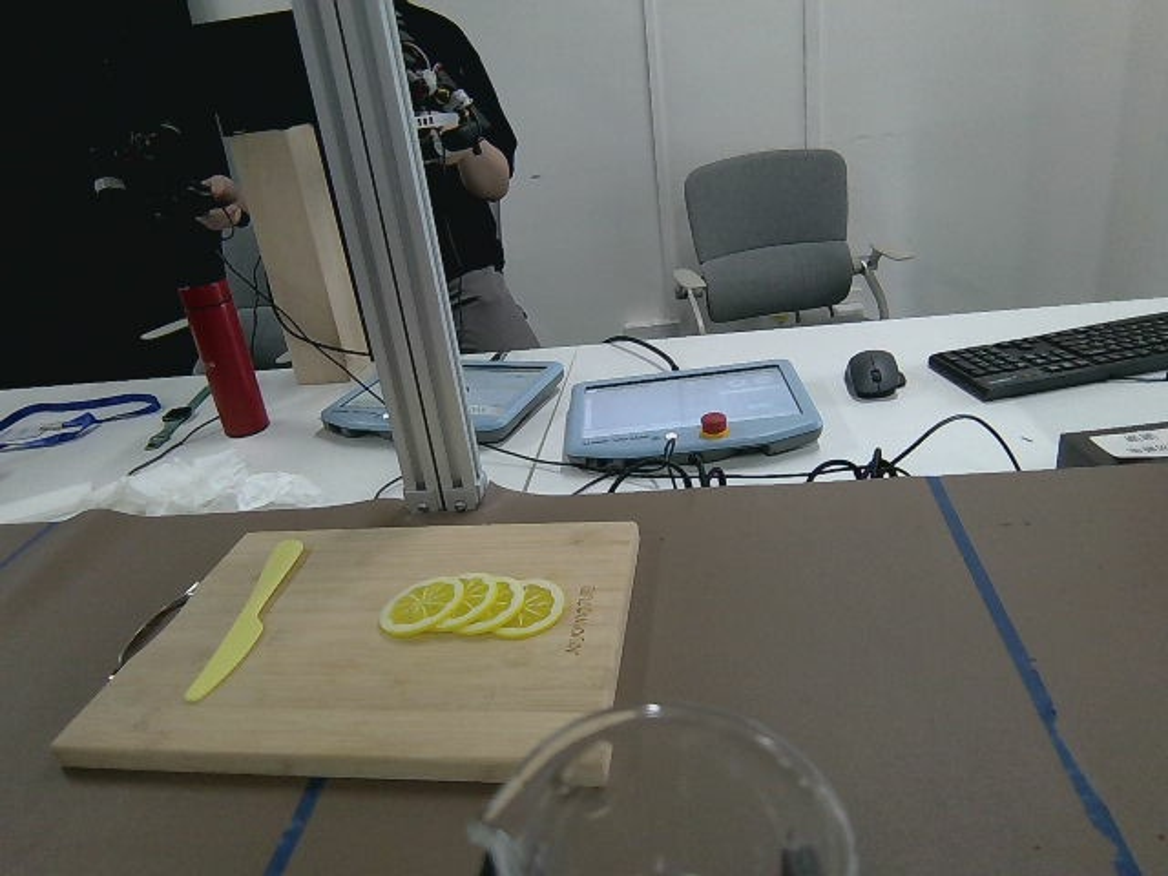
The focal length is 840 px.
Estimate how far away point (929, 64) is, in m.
2.27
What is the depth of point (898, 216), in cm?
245.4
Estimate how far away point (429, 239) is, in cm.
62.1
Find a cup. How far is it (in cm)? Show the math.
Pixel: (679, 789)
Edge pixels: (500, 789), (831, 789)
Apparent span = 831 − 500 = 331 px
True span ≈ 16.7 cm
Distance from the camera = focal length × true span / apparent span = 840 × 16.7 / 331 = 42.4 cm
